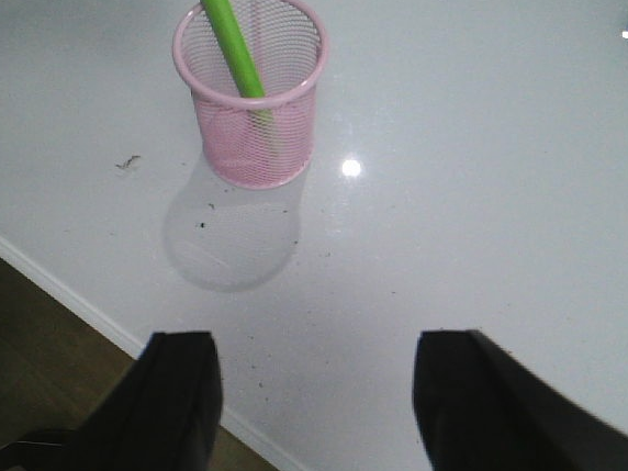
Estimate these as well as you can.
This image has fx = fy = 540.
What is the depth value of the spot at column 344, row 368? Round it. Reply in plain English.
=> About 33 cm from the camera.
What is the depth value of the spot at column 470, row 41? Round it. Reply in plain English.
=> About 45 cm from the camera.
What is the depth value of the spot at column 354, row 423? Round it. Reply in plain English.
=> About 32 cm from the camera.
What is the depth value of the spot at column 401, row 134? Round it. Reply in plain English.
=> About 41 cm from the camera.
What is the depth value of the spot at column 101, row 245? Round it. Reply in plain English.
=> About 36 cm from the camera.
What is the depth value of the spot at column 483, row 197? Round it. Reply in plain English.
=> About 39 cm from the camera.
